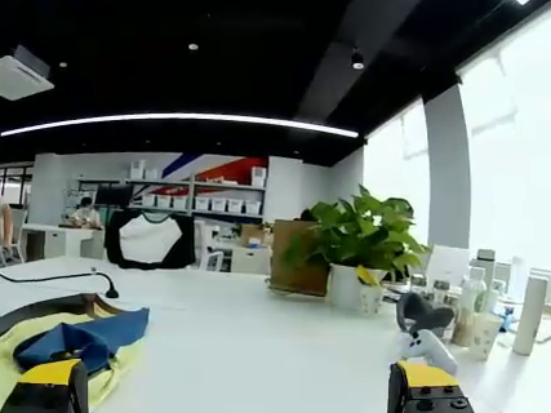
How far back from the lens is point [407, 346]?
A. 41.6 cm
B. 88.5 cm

A. 41.6 cm

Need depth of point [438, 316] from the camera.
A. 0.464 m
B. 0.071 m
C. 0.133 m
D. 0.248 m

A. 0.464 m

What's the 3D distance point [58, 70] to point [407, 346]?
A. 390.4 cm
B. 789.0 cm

A. 390.4 cm

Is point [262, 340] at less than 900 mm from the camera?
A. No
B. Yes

B. Yes

